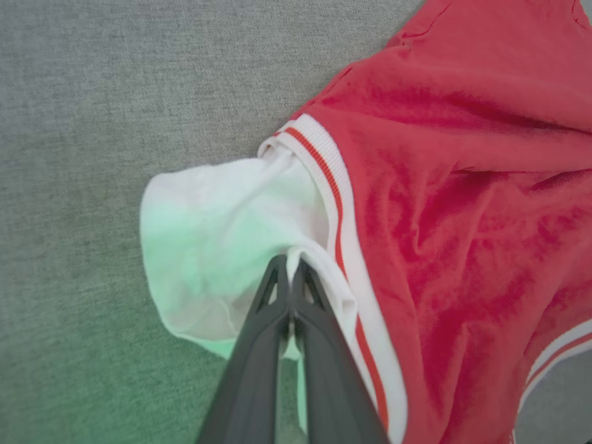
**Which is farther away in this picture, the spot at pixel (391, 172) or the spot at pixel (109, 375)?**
spot at pixel (391, 172)

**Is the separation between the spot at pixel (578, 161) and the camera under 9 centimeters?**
No.

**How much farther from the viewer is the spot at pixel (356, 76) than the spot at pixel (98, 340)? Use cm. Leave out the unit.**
4.2

